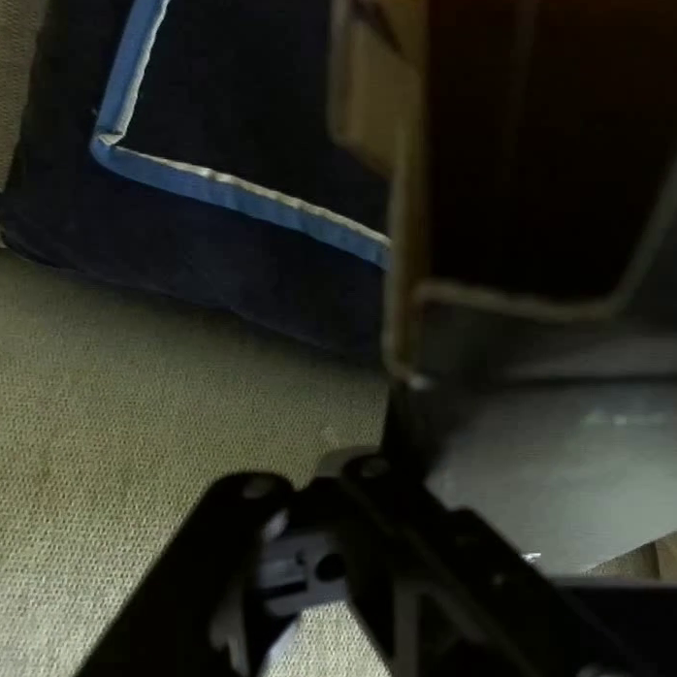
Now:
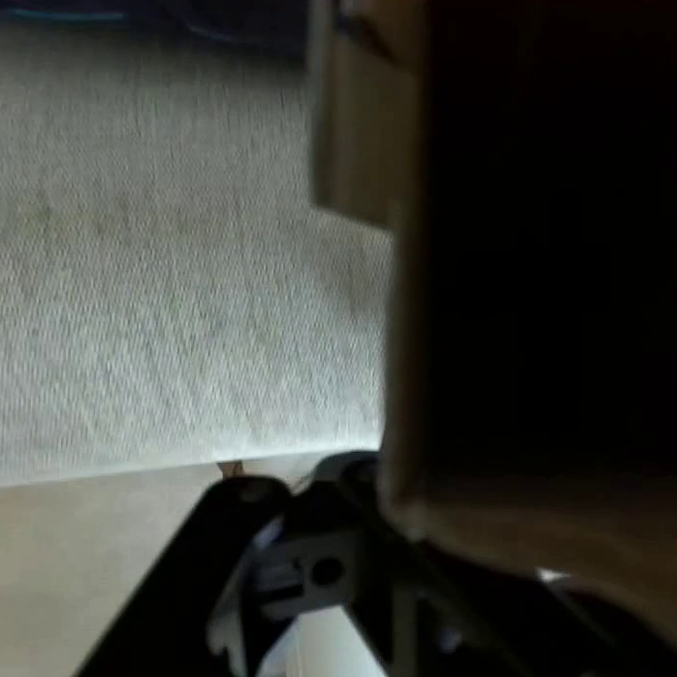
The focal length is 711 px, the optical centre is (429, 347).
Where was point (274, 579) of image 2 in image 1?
on the gripper
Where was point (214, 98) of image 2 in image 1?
[248, 381]
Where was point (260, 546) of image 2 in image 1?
on the gripper
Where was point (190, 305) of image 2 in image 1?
hidden
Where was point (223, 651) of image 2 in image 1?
on the gripper
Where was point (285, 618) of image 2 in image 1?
on the gripper
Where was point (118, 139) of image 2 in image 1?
[142, 408]
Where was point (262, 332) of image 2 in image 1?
hidden
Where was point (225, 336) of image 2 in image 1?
hidden
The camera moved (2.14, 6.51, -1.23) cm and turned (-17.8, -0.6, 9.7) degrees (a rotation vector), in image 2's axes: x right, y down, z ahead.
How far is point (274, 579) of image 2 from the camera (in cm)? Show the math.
In image 1: it moves with the camera, so can't triangulate
Depth ≈ 11.2 cm
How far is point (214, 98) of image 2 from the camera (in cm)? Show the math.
In image 1: (248, 381)
Lens distortion: small
Corrected for the turn = (248, 381) rotated by (17.8, 0.6, -9.7) degrees = (241, 188)
Parallax in y = 188 − 98 = 90 px
Pixels from centre = 188 − 347 = -159 px
Depth = (focal length × move down − pixels from centre × move ahead) ÷ parallax = (711 × 6.51 − (-159) × (-1.23)) ÷ 90 = (4628.61 − 195.57) ÷ 90 = 4433.04 ÷ 90 = 49.3 cm
